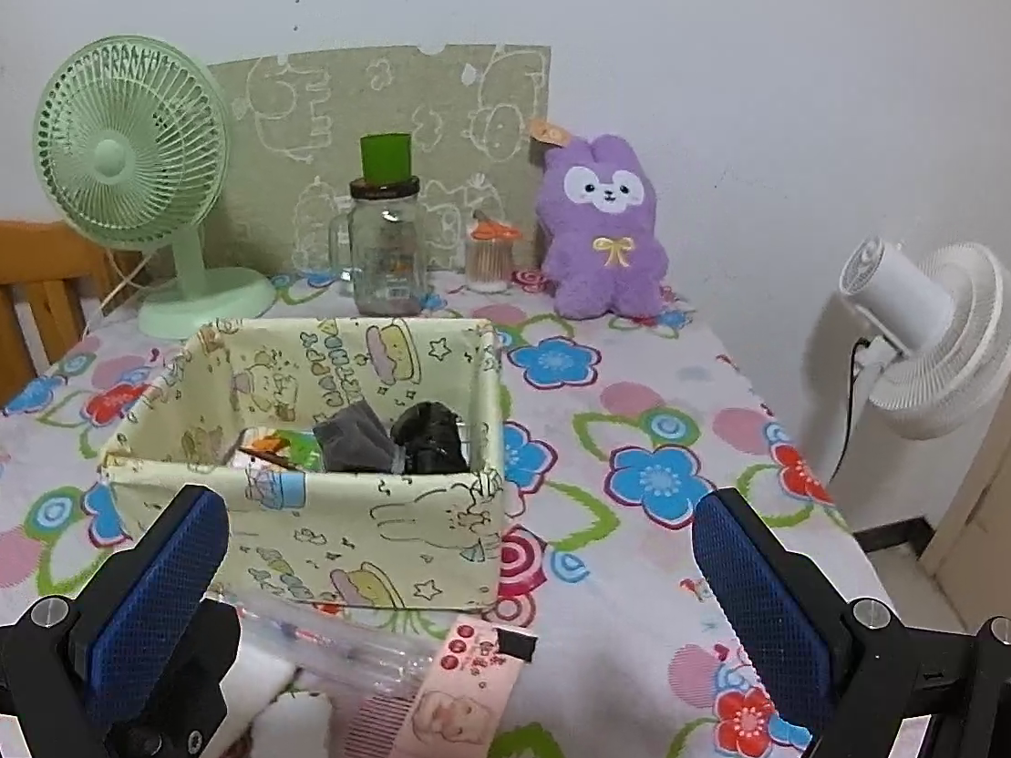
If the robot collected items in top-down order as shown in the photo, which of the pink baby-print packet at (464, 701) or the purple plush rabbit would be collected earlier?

the purple plush rabbit

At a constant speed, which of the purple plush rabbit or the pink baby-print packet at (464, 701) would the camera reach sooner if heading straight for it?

the pink baby-print packet

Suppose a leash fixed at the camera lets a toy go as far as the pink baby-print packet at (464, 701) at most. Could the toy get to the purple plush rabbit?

no

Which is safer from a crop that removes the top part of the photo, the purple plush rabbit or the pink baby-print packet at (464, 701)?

the pink baby-print packet

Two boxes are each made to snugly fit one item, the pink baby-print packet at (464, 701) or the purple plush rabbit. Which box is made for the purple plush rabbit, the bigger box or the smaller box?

the bigger box

